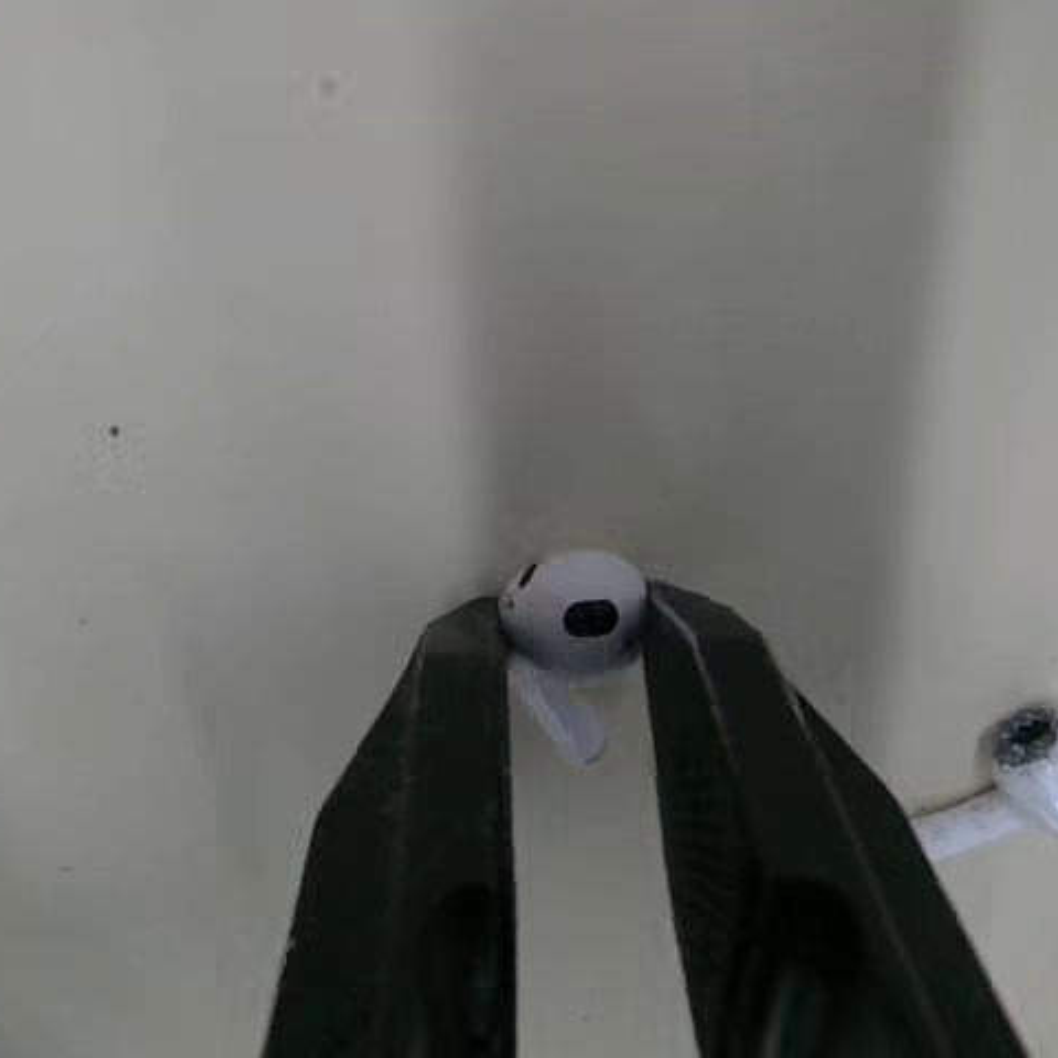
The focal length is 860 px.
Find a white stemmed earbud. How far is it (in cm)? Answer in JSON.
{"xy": [574, 607], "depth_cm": 9.3}
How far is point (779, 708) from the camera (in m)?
0.071
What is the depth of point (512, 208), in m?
0.082
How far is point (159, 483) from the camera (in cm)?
9.1
